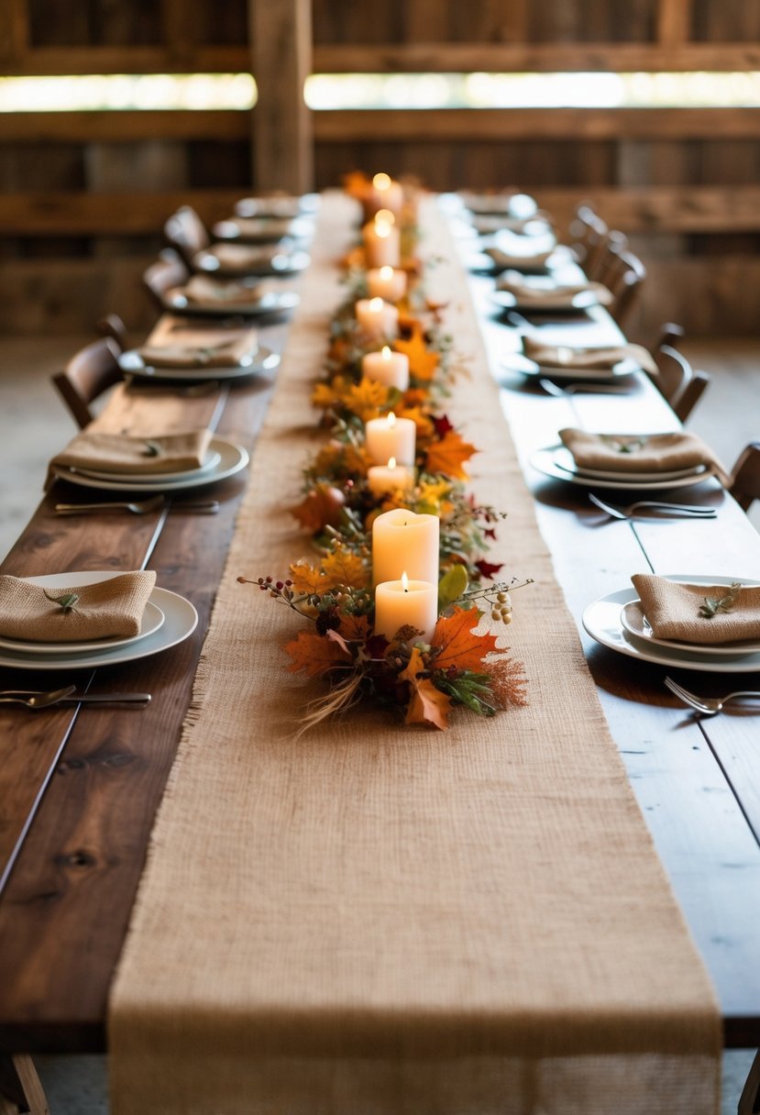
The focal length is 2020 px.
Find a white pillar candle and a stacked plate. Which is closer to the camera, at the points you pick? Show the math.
White pillar candle: at (404, 546), depth ≈ 236.2 cm
Stacked plate: at (165, 481), depth ≈ 296.9 cm
Depths: 236.2 < 296.9
Answer: white pillar candle
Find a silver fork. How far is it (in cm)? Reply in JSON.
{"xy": [655, 507], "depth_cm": 290.2}
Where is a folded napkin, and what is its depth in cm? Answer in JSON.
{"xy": [640, 452], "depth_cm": 300.3}
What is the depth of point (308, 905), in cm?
202.8
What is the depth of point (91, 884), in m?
2.067
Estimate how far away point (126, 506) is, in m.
2.921
